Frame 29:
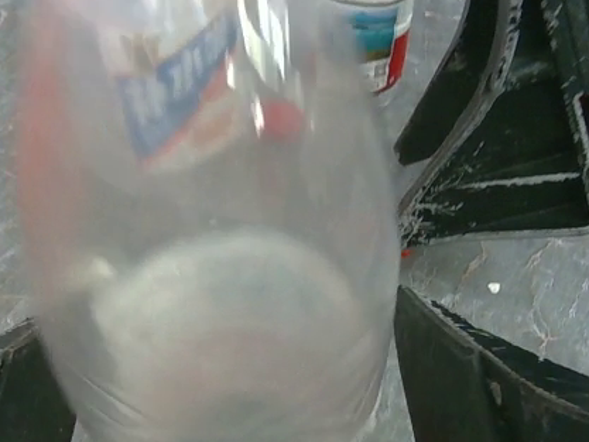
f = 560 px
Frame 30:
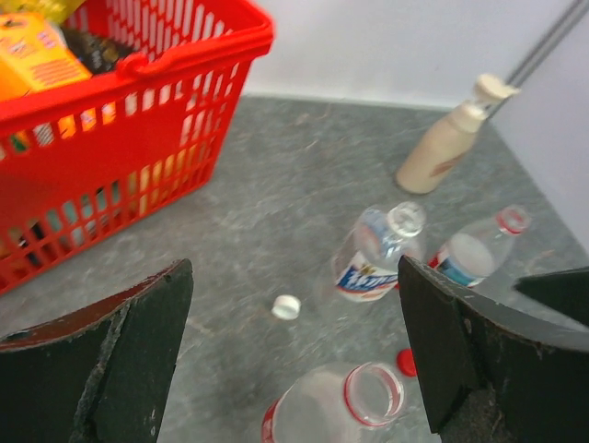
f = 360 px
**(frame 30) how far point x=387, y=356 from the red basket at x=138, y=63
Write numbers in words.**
three hundred ninety-nine millimetres

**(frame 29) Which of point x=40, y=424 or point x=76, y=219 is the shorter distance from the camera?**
point x=40, y=424

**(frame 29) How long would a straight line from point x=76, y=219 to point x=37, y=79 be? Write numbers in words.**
two hundred thirty-five millimetres

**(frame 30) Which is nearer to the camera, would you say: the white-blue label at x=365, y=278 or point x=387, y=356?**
the white-blue label at x=365, y=278

